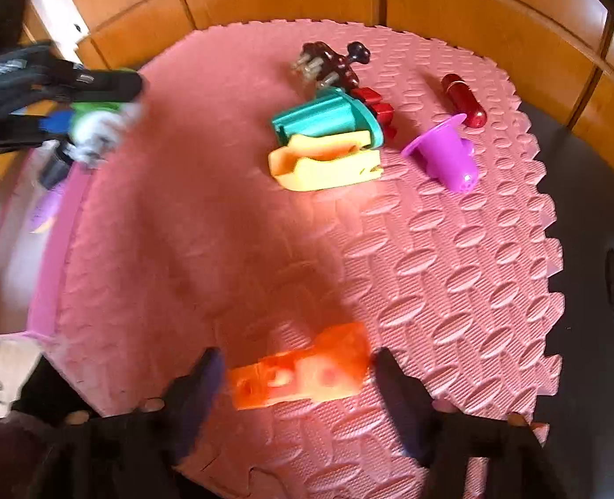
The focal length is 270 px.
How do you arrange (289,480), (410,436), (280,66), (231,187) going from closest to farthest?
(410,436) < (289,480) < (231,187) < (280,66)

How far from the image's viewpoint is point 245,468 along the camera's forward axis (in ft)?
0.343

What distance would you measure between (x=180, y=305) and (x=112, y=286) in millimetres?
64

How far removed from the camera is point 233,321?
0.465ft

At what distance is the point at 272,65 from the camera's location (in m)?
0.268

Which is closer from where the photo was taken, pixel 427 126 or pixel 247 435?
pixel 247 435

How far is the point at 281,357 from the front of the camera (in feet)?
0.353

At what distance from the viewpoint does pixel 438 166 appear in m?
0.159

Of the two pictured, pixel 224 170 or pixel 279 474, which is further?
pixel 224 170

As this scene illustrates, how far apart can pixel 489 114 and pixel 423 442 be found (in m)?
0.301

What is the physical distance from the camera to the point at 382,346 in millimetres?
130

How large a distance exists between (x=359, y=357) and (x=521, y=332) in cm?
11.4

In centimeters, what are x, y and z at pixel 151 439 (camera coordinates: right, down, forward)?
(-4.3, 5.1, 5.1)

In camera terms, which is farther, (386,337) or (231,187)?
(231,187)

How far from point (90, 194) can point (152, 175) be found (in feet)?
0.267

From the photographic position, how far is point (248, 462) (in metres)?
0.106

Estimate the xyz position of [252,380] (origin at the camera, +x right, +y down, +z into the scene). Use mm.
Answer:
(-24, 57, 107)

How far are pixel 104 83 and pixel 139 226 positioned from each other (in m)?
0.113

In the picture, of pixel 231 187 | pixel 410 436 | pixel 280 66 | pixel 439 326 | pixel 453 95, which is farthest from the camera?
pixel 280 66

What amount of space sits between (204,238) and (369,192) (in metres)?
0.112

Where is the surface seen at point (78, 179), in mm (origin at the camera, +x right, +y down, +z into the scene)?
(-217, -76, 187)

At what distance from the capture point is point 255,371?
0.352 feet

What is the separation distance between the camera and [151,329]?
141 millimetres
